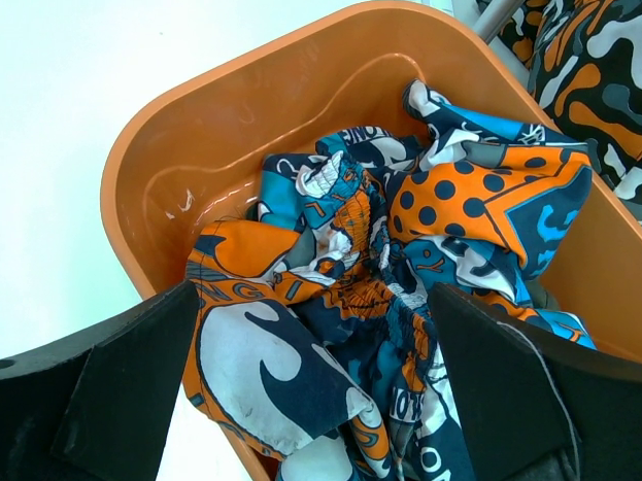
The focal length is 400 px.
the spot at pixel (69, 209) distance from the swirl-print shorts at (330, 300) (cm) = 26.4
closer: the swirl-print shorts at (330, 300) or the spot at pixel (300, 155) = swirl-print shorts at (330, 300)
estimated 3D distance, the spot at pixel (191, 261) to the spot at pixel (242, 197) (cm) = 13.1
closer one (the spot at pixel (191, 261), the spot at pixel (242, 197)) = spot at pixel (191, 261)
measured depth of the spot at pixel (69, 209) (cm) = 37.1
distance the spot at pixel (569, 55) to the spot at pixel (188, 92) (cm) = 24.7
